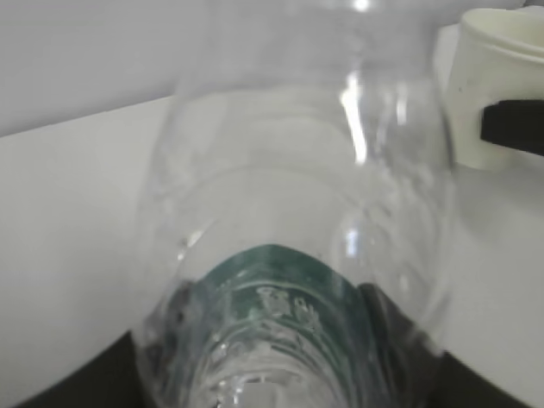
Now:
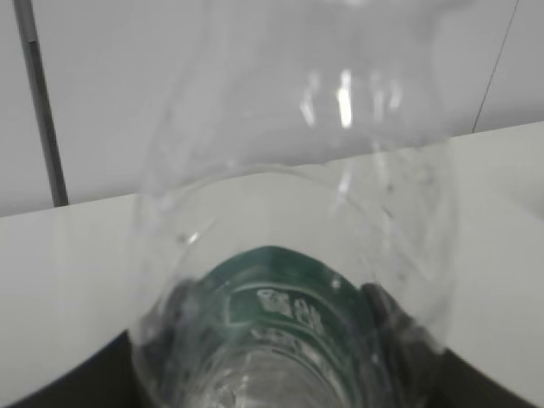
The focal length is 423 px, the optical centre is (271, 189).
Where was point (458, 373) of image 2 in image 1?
on the gripper
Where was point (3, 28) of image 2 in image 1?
out of view
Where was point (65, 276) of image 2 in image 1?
out of view
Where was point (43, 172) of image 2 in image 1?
out of view
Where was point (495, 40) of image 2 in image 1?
out of view
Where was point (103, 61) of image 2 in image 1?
out of view
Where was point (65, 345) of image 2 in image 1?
out of view
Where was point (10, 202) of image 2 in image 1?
out of view
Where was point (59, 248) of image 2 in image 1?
out of view
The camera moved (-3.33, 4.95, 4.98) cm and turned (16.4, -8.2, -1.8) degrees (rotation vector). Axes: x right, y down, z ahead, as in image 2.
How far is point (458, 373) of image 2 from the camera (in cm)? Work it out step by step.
Match in image 1: it moves with the camera, so can't triangulate
Estimated depth ≈ 7.6 cm
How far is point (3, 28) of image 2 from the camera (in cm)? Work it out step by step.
Match in image 1: out of view, so can't triangulate
Estimated depth ≈ 21.4 cm
